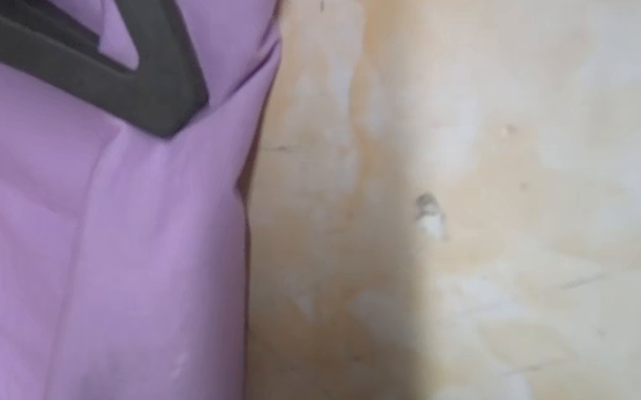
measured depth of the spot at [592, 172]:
86 millimeters
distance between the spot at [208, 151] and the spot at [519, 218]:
62 millimeters
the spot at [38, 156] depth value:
121 millimeters
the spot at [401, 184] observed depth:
96 millimeters
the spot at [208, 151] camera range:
95 millimeters
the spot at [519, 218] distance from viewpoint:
90 millimeters
